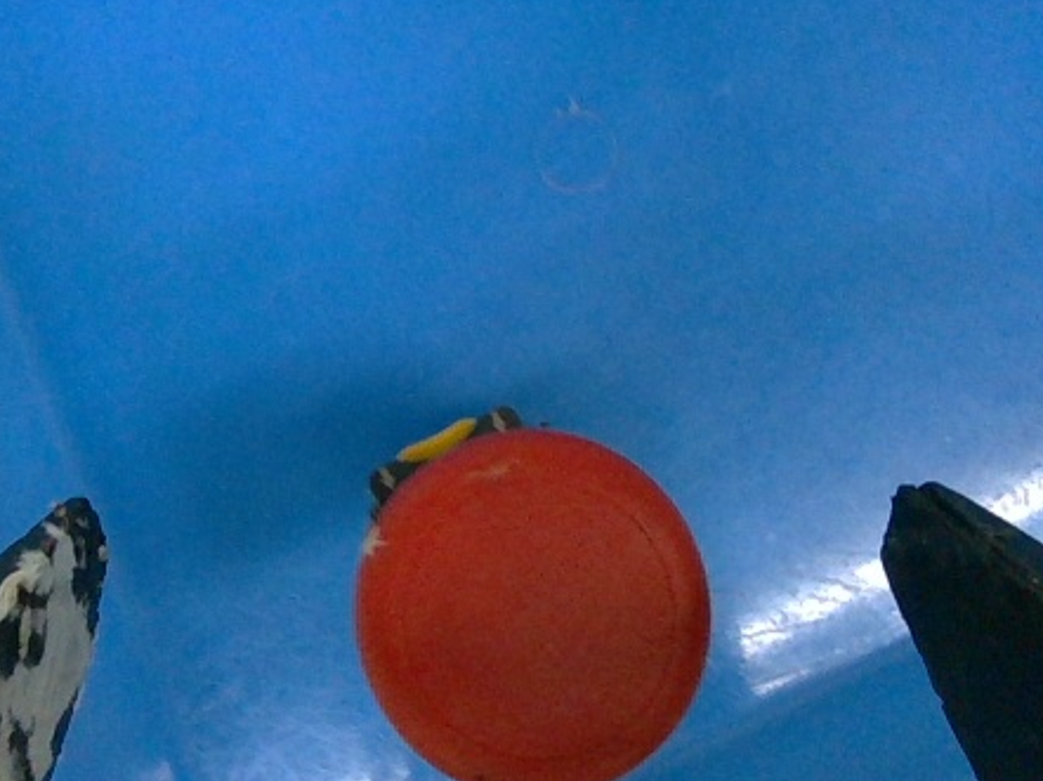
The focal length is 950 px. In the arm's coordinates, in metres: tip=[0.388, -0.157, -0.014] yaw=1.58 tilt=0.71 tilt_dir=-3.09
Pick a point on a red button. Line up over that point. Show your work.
Red button: at (534, 614)
Going straight down, the gripper lands at: (500, 523)
Gap right in the image ≈ 0.004 m
Gap up in the image ≈ -0.009 m
Image right, in the arm's axes = (cos(yaw), sin(yaw)) = (cos(1.58), sin(1.58)) = (-0.009, 1.000)
Image up, in the arm's axes = (-sin(yaw), cos(yaw)) = (-1.000, -0.009)
Move = gap right · image right + gap up · image up = 0.004 · (-0.009, 1.000) + (-0.009) · (-1.000, -0.009) = (0.009, 0.004) m
New position = tip + move = (0.388, -0.157) + (0.009, 0.004) = (0.397, -0.153) m
Distance to move = √(0.009² + 0.004²) = 0.010 m
Lined up before moving (within 0.02 m)? 0.010 < 0.02, so yes
